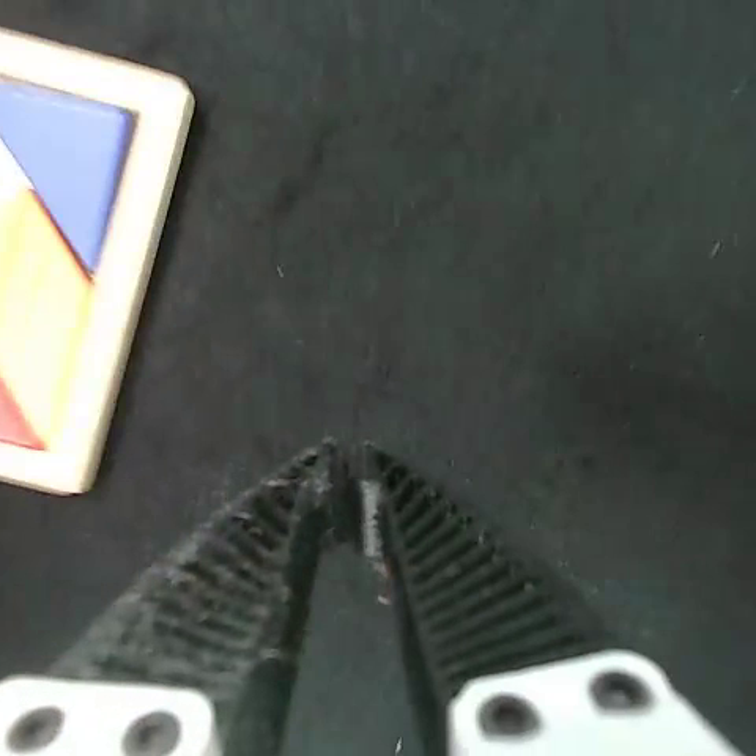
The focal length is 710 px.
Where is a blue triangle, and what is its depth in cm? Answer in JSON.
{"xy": [68, 142], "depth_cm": 20.2}
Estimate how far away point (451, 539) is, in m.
0.103
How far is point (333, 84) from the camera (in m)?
0.211
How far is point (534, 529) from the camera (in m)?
0.223
